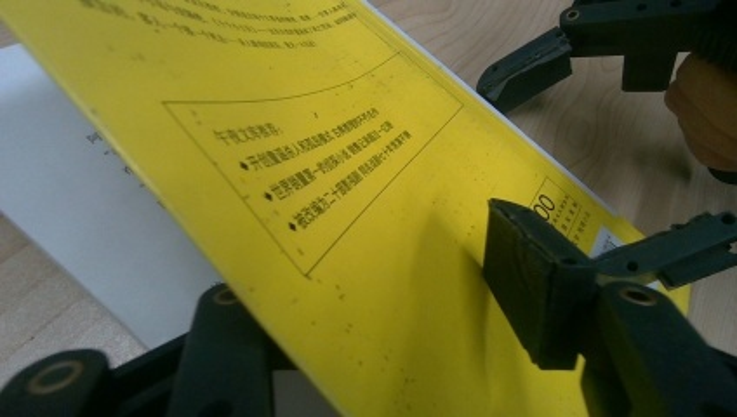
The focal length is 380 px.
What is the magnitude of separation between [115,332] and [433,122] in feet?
0.405

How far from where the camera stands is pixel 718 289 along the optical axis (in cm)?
17.9

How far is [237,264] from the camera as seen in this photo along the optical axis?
0.064 meters

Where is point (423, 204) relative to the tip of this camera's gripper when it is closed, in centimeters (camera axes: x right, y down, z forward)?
(0.7, -0.8, 0.8)

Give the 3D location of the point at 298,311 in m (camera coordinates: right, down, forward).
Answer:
(-0.014, 0.021, 0.074)

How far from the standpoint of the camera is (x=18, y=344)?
0.299 feet

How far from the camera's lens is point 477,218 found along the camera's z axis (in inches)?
5.12

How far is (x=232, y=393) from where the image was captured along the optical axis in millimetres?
47

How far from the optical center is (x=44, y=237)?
102mm

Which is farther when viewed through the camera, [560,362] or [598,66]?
[598,66]

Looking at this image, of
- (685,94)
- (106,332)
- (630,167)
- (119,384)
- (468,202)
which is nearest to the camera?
(119,384)

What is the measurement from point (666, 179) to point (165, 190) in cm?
24.1

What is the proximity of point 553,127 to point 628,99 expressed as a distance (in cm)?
7.4

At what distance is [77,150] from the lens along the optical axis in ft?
0.373

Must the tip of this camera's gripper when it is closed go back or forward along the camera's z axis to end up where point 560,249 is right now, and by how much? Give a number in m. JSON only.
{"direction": "back", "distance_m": 0.044}

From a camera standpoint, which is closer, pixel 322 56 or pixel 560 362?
pixel 560 362

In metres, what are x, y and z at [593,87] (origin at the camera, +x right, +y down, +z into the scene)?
(0.133, -0.070, 0.219)

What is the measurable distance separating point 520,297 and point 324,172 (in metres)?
0.058

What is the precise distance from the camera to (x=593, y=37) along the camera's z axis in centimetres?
15.6

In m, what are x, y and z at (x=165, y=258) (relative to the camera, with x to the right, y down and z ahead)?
(-0.059, 0.015, 0.110)

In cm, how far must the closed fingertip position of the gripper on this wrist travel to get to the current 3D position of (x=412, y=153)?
3.2

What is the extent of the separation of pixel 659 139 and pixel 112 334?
27.5 cm

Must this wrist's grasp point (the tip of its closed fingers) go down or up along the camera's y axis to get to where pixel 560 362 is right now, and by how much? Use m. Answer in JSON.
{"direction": "down", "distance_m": 0.023}

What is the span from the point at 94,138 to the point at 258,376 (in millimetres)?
107

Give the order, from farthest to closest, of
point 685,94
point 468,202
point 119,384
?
point 685,94 > point 468,202 > point 119,384

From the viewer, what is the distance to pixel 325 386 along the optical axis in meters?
0.064

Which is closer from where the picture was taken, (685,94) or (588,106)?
(685,94)
